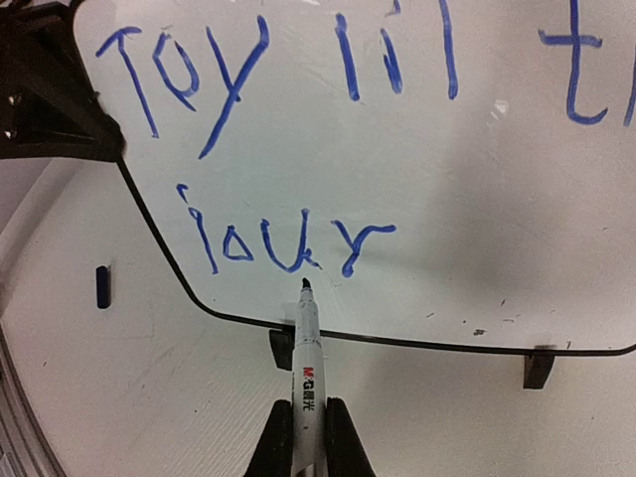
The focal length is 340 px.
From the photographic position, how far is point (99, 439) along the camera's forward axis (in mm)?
229

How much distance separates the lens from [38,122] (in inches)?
5.29

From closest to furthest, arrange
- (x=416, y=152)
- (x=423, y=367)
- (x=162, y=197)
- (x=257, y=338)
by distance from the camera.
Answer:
(x=416, y=152) < (x=162, y=197) < (x=423, y=367) < (x=257, y=338)

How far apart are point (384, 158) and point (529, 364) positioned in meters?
0.157

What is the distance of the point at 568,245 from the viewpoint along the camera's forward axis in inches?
4.79

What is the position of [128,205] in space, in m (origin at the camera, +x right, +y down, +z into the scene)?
(-0.202, -0.041, 0.342)

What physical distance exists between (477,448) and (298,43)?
0.229m

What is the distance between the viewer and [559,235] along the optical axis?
0.120m

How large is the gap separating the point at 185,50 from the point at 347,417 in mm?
138

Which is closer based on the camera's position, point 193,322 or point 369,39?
point 369,39

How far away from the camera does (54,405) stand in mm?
256

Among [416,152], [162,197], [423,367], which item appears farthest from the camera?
[423,367]

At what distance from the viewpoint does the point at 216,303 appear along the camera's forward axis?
0.226 metres

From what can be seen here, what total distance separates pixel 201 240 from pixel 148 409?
159 millimetres

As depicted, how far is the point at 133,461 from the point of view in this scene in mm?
215

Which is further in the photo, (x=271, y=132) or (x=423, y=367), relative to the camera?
(x=423, y=367)

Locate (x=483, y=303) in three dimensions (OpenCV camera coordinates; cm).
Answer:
(8.8, 3.1, 15.8)

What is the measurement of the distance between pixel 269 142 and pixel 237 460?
205 mm

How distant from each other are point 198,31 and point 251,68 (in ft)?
0.086

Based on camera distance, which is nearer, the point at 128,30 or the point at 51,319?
the point at 128,30

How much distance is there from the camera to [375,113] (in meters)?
0.113

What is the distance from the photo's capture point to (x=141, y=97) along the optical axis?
13.2 centimetres

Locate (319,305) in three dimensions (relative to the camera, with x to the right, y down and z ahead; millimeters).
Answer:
(5, 36, 194)
